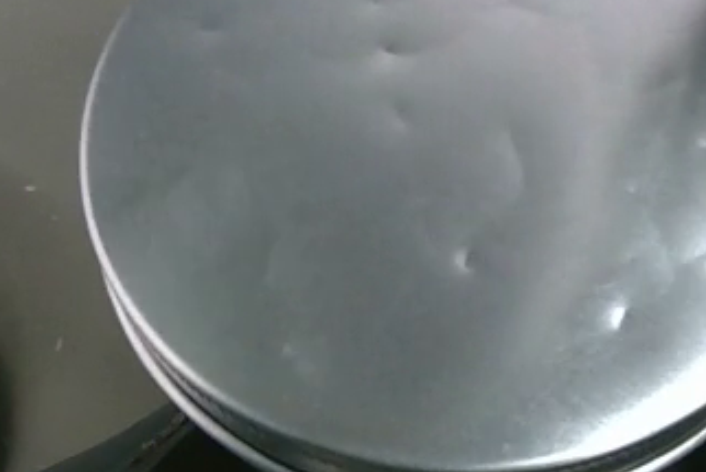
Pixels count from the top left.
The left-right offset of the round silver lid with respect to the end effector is 3 mm left.
